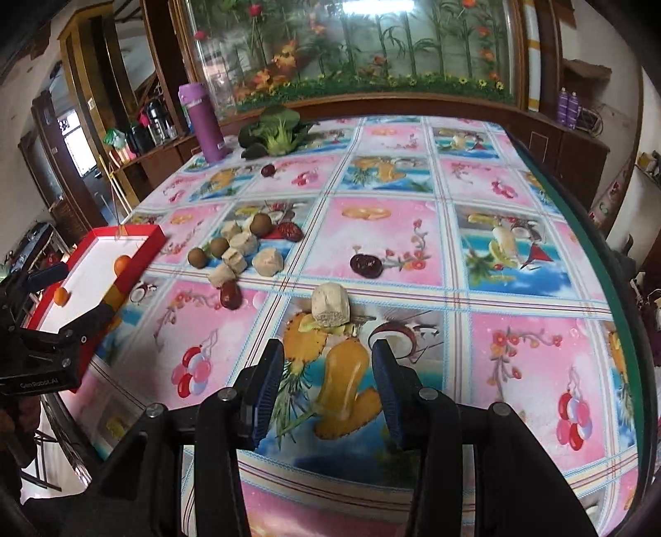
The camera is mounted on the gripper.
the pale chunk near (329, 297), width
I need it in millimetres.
Probably around 26 millimetres.

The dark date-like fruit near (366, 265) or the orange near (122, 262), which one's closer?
The dark date-like fruit, I think.

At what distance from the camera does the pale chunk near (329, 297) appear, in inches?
Depth: 6.8 inches.

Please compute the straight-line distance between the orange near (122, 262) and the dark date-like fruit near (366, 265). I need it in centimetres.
They're about 29.9 centimetres apart.

